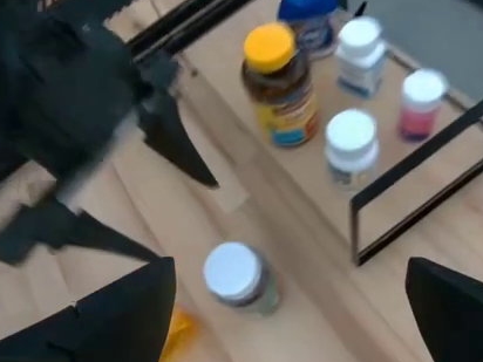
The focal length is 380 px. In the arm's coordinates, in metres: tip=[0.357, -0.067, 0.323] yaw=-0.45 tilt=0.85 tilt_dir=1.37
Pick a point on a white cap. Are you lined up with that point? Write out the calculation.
White cap: pixel (232, 268)
Going straight down, the gripper lands at: (354, 358)
Gap right in the picture ~ -0.096 m
Gap up in the picture ~ 0.069 m
Picture right, in the arm's axes = (cos(yaw), sin(yaw)) = (cos(-0.45), sin(-0.45)) = (0.900, -0.435)
Picture up, in the arm's axes = (-sin(yaw), cos(yaw)) = (0.435, 0.900)
Move = gap right * picture right + gap up * picture up = -0.096 * (0.900, -0.435) + 0.069 * (0.435, 0.900) = (-0.056, 0.104) m
Goal = tip + move = (0.357, -0.067) + (-0.056, 0.104) = (0.301, 0.037) m
Length of the move = sqrt((-0.056)**2 + 0.104**2) = 0.118 m
Lined up (within 0.02 m)? 0.118 >= 0.02, so no
